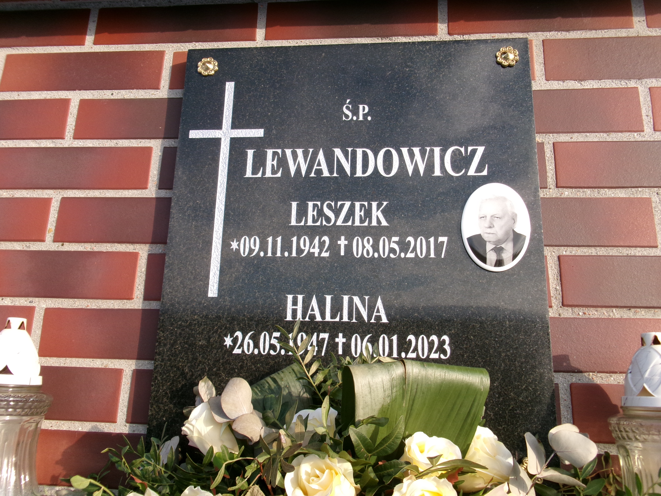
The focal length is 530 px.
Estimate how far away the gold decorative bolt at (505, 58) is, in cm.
70.7
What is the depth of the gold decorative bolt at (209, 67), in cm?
74.6
